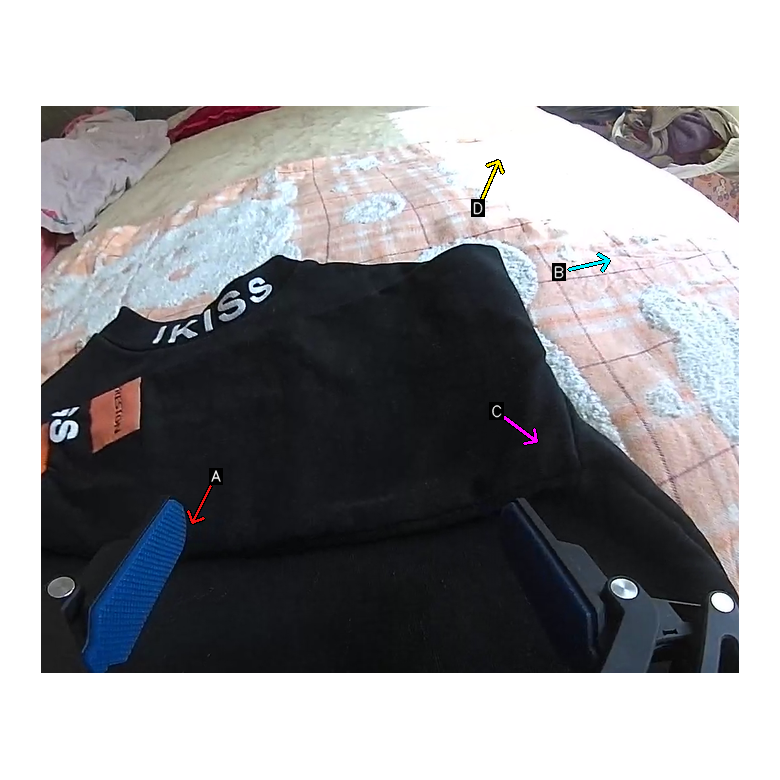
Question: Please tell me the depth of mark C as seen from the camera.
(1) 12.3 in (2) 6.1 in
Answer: (2)

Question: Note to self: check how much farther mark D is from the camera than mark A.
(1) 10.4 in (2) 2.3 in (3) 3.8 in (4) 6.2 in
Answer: (1)

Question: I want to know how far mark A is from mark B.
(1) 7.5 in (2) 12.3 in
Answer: (2)

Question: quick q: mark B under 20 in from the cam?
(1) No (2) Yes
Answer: (2)

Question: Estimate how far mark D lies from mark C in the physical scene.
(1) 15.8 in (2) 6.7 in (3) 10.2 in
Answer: (1)

